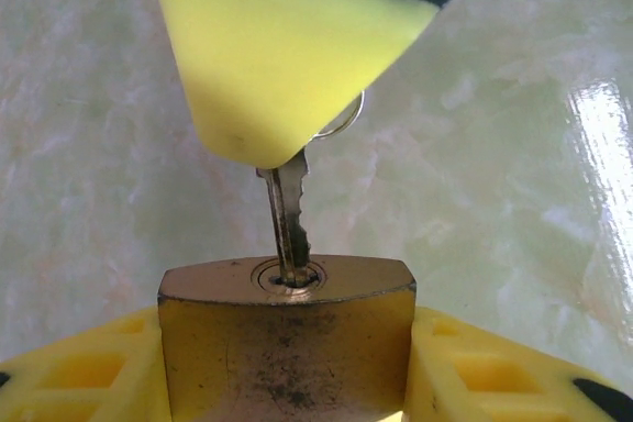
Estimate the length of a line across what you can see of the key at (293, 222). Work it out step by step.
Real size ≈ 2.3 cm
Endpoints: (281, 166), (307, 283)
Size in pixels = sqrt((307 - 281)^2 + (283 - 166)^2) = 120 px
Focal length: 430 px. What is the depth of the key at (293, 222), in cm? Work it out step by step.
Distance from the camera = focal length * real size / size in pixels = 430 * 2.3 / 120 = 8.2 cm
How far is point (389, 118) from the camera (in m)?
0.26
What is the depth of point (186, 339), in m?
0.08
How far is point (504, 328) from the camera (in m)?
0.21
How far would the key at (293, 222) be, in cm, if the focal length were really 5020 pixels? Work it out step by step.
Distance from the camera = focal length * real size / size in pixels = 5020 * 2.3 / 120 = 96.2 cm
